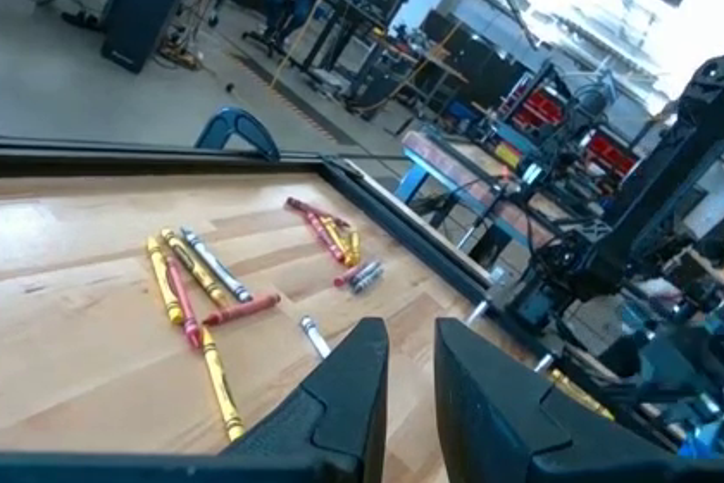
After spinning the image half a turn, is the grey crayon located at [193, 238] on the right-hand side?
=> yes
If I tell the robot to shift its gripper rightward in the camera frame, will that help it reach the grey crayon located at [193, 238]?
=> no
